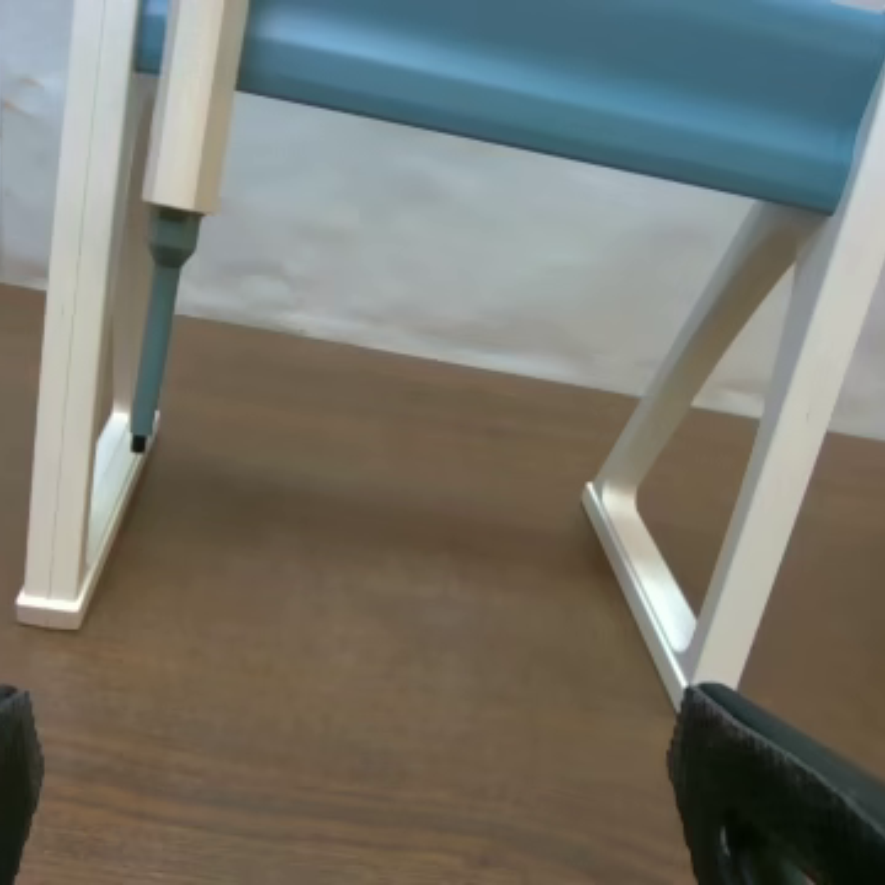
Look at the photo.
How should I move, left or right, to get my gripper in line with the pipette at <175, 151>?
Left

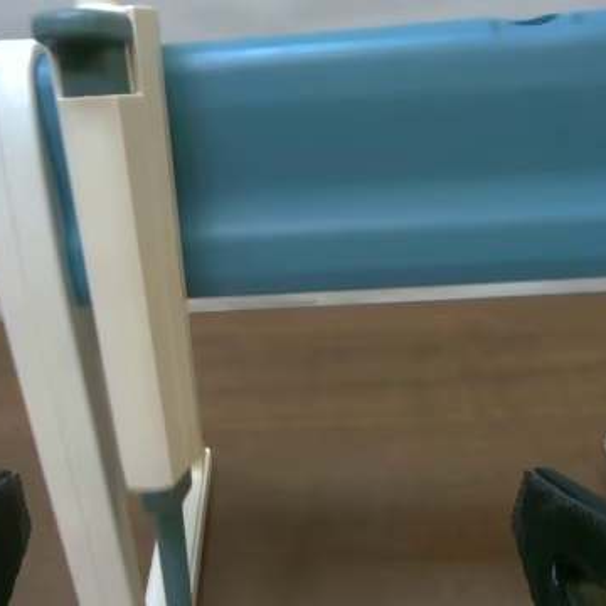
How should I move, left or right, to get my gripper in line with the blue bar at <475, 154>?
Right

